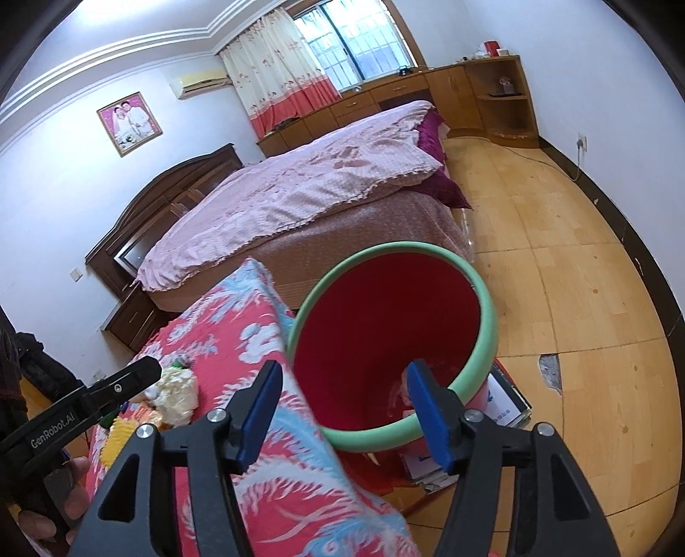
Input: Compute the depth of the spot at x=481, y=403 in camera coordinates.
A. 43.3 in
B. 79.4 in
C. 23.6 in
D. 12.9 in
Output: D
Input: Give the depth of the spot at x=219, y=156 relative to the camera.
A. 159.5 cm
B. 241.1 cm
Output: B
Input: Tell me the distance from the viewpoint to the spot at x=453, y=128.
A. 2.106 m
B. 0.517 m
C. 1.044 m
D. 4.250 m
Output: A
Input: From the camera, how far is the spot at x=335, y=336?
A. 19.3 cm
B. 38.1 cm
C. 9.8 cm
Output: B
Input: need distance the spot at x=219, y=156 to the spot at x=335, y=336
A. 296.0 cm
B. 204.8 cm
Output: A
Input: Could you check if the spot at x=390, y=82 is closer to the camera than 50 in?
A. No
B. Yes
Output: A
